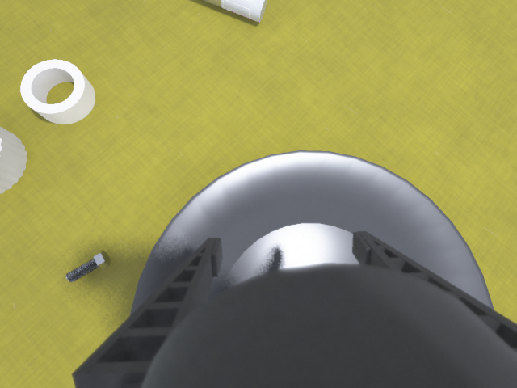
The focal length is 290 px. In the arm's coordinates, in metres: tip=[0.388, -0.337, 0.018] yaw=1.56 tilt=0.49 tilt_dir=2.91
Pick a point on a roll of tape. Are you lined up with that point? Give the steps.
Roll of tape: at (51, 78)
Where the gripper would land: (265, 249)
Gap right in the picture ≈ -0.174 m
Gap up in the picture ≈ 0.146 m
Picture right, in the arm's axes = (cos(yaw), sin(yaw)) = (cos(1.56), sin(1.56)) = (0.011, 1.000)
Picture up, in the arm's axes = (-sin(yaw), cos(yaw)) = (-1.000, 0.011)
Move = gap right × picture right + gap up × picture up = -0.174 × (0.011, 1.000) + 0.146 × (-1.000, 0.011) = (-0.148, -0.172) m
Target = tip + move = (0.388, -0.337) + (-0.148, -0.172) = (0.240, -0.509) m
Length of the move = √((-0.148)² + (-0.172)²) = 0.227 m
Lined up (within 0.02 m)? 0.227 ≥ 0.02, so no
